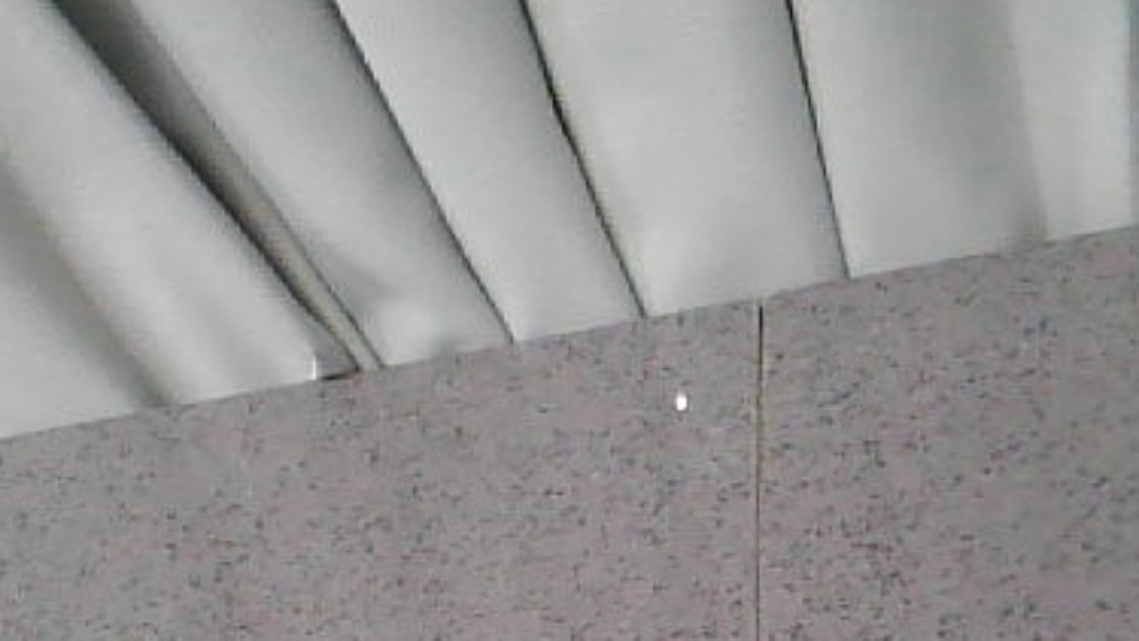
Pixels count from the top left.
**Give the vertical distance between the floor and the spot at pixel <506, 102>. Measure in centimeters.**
about 8.7 centimetres

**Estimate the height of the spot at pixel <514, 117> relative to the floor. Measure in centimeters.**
about 8.2 centimetres

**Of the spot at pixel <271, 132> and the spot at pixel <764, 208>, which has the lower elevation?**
the spot at pixel <764, 208>

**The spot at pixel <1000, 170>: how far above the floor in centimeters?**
about 2.5 centimetres

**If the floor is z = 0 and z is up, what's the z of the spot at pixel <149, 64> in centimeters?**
about 12.7 centimetres

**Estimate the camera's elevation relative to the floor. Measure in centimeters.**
about 28.0 centimetres

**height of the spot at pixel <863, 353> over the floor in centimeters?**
about 0.0 centimetres

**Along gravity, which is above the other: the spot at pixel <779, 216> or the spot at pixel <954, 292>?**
the spot at pixel <779, 216>

